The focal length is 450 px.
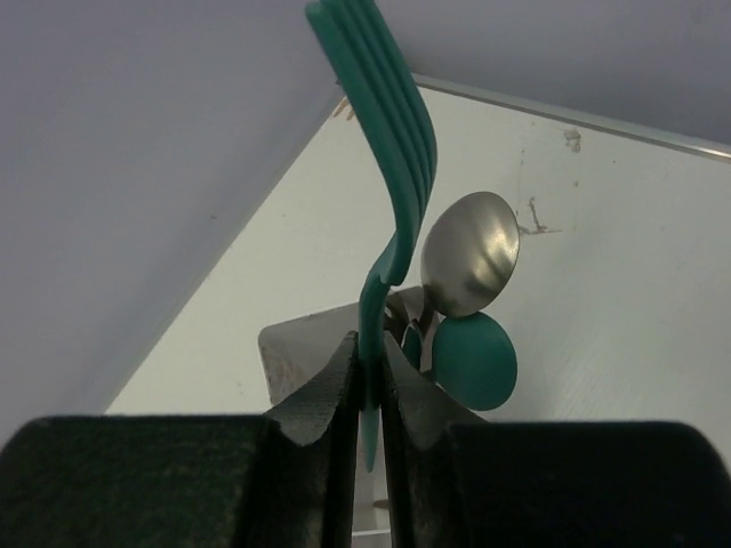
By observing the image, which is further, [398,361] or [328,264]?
[328,264]

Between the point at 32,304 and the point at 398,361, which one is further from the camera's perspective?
the point at 32,304

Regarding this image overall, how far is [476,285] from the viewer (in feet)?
0.56

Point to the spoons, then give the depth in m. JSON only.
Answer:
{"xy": [468, 251], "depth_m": 0.173}

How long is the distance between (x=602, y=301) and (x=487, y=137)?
6.90 inches

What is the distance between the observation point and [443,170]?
1.289 feet

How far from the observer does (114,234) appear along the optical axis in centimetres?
40.9

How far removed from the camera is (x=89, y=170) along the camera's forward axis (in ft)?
1.22

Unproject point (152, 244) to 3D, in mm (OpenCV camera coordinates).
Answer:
(-219, -36, 441)

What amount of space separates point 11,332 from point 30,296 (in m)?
0.04

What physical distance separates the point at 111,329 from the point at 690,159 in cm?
52.2

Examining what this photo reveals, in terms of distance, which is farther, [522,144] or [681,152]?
[522,144]

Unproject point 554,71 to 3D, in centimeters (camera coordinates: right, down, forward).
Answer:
(15.6, -18.2, 38.5)

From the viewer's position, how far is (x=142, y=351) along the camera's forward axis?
45.2 cm

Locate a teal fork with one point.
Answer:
(388,137)

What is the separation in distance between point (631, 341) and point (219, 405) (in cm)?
32.0

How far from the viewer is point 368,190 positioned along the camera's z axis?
419 mm

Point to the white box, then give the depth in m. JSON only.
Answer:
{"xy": [299, 343], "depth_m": 0.234}

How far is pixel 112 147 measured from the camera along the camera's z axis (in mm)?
377

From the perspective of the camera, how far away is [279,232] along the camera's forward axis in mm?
441
